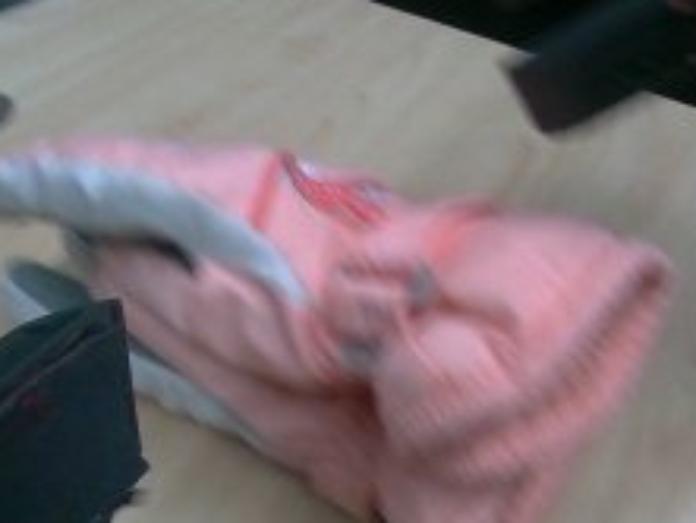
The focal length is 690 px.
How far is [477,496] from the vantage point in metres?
0.175

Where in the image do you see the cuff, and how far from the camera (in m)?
[524,385], 0.152 m

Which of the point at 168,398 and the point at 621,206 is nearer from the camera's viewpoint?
the point at 168,398

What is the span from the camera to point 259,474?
9.14 inches

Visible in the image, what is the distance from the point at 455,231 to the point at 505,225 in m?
0.014

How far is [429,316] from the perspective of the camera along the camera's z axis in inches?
6.45

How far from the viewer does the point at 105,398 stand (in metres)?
0.082

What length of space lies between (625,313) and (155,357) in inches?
6.09

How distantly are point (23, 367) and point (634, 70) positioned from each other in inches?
5.92

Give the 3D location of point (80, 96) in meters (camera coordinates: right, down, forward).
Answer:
(-0.151, -0.093, 0.409)

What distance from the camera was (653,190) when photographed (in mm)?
341

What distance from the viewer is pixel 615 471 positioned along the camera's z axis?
0.750 feet

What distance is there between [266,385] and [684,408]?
0.516 ft

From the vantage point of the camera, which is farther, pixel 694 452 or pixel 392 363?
pixel 694 452

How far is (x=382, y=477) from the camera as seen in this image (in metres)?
0.195

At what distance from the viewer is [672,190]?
34.1cm

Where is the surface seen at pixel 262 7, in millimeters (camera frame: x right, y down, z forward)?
(-58, -175, 493)

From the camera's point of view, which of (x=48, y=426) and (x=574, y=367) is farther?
(x=574, y=367)
